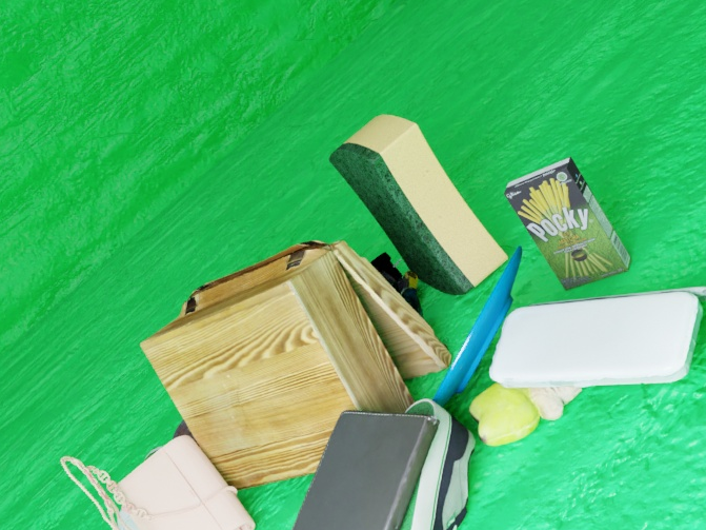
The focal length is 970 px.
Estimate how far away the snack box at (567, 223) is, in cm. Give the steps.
Edges: (535, 171), (600, 279)
Physical size ≈ 14.4 cm
Size in the image = √((600 − 535)² + (279 − 171)²) = 126 px
Depth = focal length × physical size ÷ size in the image = 970 × 14.4 ÷ 126 = 110.9 cm
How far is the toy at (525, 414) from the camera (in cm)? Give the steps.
Edges: (472, 399), (573, 399)
Physical size ≈ 10.3 cm
Size in the image = 573 − 472 = 101 px
Depth = focal length × physical size ÷ size in the image = 970 × 10.3 ÷ 101 = 98.9 cm
